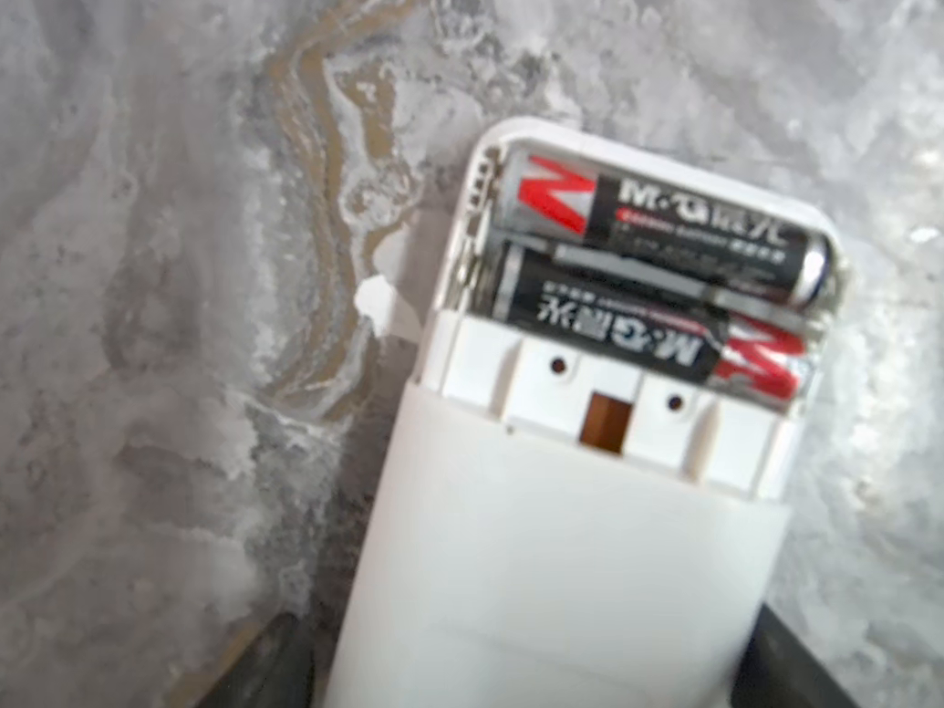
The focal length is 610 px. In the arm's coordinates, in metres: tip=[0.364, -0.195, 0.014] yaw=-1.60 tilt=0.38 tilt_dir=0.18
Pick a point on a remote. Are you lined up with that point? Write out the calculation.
Remote: at (570, 539)
Where the gripper would land: (511, 644)
Error right in the image ≈ 0.009 m
Error up in the image ≈ 0.024 m
Image right, in the arm's axes = (cos(yaw), sin(yaw)) = (cos(-1.60), sin(-1.60)) = (-0.029, -1.000)
Image up, in the arm's axes = (-sin(yaw), cos(yaw)) = (1.000, -0.029)
Move = error right × image right + error up × image up = 0.009 × (-0.029, -1.000) + 0.024 × (1.000, -0.029) = (0.024, -0.010) m
Goal = tip + move = (0.364, -0.195) + (0.024, -0.010) = (0.388, -0.205) m
Length of the move = √(0.024² + (-0.010)²) = 0.026 m
Lined up (within 0.02 m)? 0.026 ≥ 0.02, so no
